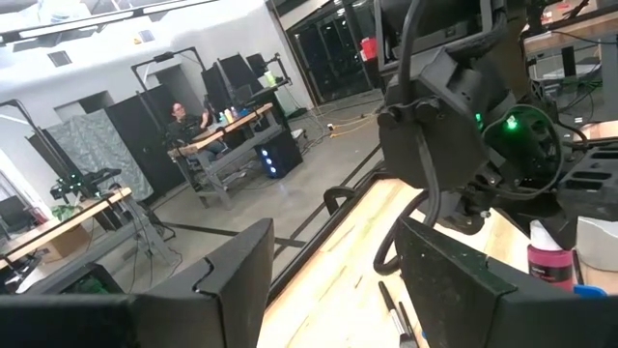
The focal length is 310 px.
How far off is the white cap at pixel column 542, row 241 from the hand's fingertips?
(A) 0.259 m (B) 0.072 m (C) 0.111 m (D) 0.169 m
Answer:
A
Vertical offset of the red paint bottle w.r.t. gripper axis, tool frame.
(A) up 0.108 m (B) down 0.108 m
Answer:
B
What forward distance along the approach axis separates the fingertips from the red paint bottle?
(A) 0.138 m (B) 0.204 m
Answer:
A
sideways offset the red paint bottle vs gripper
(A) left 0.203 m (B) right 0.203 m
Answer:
B
